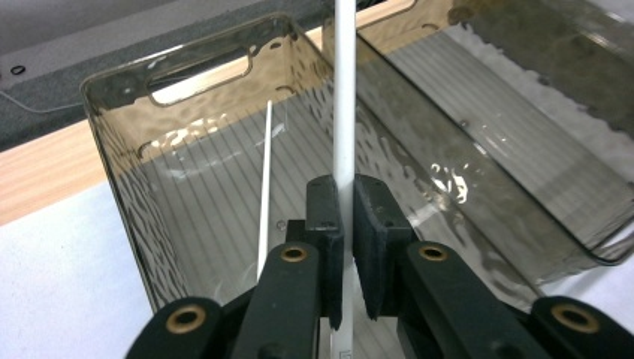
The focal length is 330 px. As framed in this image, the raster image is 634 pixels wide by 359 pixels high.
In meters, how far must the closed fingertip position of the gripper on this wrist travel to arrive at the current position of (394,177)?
0.113

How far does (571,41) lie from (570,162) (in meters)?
0.098

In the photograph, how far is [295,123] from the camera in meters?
0.291

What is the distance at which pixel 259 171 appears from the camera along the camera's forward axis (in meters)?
0.266

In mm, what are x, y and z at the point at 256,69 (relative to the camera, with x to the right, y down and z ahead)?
(-53, -96, 281)

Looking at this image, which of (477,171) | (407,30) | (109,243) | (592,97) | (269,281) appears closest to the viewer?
(269,281)

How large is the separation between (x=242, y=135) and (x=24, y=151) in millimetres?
203

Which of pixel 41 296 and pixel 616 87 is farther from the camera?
pixel 616 87

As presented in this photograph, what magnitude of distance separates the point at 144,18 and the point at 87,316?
158.7 cm

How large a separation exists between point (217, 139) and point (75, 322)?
0.534ft

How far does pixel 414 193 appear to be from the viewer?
0.208 metres

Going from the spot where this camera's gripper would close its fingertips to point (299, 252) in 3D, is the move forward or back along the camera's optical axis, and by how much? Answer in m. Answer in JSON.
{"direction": "back", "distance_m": 0.042}

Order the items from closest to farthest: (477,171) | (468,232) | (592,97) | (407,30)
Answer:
(468,232) < (477,171) < (592,97) < (407,30)

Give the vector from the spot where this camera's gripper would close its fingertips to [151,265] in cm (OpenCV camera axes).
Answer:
(-9.3, 3.6, 5.0)

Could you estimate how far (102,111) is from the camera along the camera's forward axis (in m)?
0.234

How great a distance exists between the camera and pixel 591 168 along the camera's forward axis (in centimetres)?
27.2

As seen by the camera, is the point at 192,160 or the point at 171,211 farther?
the point at 192,160

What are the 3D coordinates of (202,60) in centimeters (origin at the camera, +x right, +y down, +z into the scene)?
(-8.9, -9.3, 25.3)

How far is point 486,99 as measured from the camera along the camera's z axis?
0.309m

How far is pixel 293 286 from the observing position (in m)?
0.060

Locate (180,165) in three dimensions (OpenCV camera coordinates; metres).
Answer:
(-0.113, -0.012, 0.268)

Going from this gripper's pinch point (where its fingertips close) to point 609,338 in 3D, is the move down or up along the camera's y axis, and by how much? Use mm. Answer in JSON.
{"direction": "down", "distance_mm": 17}

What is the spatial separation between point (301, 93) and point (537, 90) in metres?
0.217

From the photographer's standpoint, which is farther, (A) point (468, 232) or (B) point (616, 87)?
(B) point (616, 87)

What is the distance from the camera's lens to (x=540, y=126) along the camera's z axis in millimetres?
294

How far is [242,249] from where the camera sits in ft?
0.766

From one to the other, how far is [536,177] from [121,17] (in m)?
1.721
